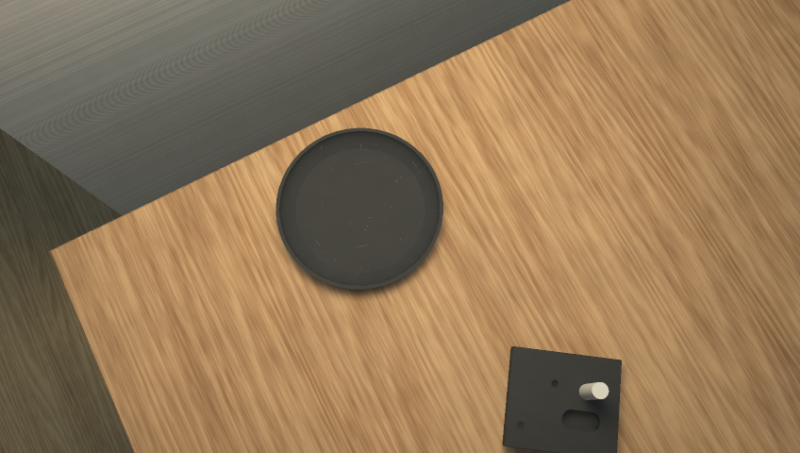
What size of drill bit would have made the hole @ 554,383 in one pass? 6 mm.
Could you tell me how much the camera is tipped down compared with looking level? 76 degrees.
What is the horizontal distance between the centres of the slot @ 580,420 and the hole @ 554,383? 39 mm.
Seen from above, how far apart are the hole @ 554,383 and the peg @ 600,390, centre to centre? 29 mm.
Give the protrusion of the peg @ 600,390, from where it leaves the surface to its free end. 45 mm.
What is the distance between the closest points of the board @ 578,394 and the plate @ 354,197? 112 mm.
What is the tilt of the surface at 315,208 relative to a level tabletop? 0 degrees.
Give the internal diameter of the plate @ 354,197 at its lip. 152 mm.
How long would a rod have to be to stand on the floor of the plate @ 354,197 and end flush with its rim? 11 mm.
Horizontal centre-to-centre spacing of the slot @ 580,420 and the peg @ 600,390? 26 mm.
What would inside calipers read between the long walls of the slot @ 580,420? 17 mm.
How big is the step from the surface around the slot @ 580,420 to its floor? 10 mm.
